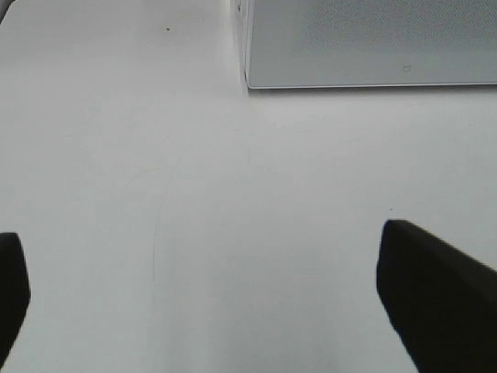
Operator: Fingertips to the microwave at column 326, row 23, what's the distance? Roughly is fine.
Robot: 41 cm.
